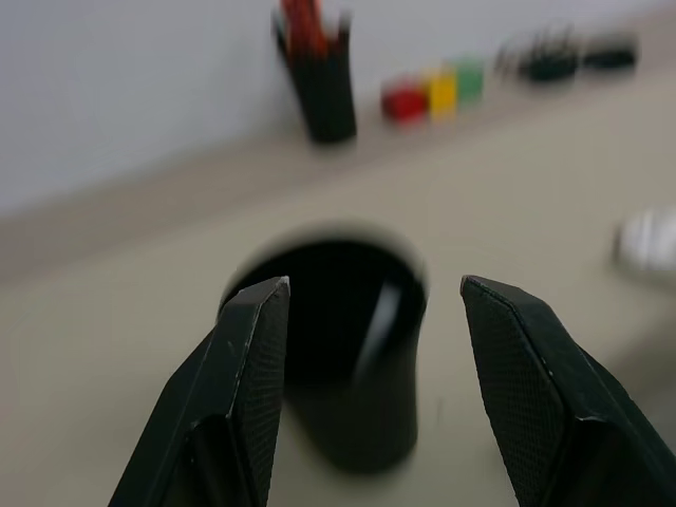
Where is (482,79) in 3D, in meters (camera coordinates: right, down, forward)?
(0.180, -0.223, 0.524)

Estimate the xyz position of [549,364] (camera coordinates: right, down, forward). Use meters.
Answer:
(0.033, 0.017, 0.065)

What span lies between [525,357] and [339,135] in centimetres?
46.3

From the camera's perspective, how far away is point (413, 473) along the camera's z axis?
0.204 meters

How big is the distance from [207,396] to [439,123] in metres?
0.498

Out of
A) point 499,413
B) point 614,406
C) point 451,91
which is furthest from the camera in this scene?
point 451,91

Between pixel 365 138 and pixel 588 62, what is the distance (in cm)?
29.7

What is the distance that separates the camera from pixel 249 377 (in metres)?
0.067

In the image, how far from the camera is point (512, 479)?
0.252ft

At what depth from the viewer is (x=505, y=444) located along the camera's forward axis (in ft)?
0.262

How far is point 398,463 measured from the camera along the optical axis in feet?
0.681

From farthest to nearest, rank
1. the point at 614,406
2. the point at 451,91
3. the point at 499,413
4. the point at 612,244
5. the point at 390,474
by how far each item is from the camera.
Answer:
the point at 451,91 → the point at 612,244 → the point at 390,474 → the point at 499,413 → the point at 614,406

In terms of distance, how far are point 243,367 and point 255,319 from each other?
10 mm

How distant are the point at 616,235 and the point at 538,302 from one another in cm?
28.2

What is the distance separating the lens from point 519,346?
72 millimetres

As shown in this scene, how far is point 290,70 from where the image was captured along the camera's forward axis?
455 mm

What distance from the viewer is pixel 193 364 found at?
6.7cm

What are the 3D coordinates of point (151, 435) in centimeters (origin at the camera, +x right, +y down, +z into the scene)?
(-2.6, 2.5, 5.9)

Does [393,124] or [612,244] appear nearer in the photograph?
[612,244]

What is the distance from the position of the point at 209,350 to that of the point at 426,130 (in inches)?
18.75

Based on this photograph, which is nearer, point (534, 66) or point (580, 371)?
point (580, 371)

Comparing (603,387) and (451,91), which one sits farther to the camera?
(451,91)

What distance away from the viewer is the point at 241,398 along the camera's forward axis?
0.206 ft
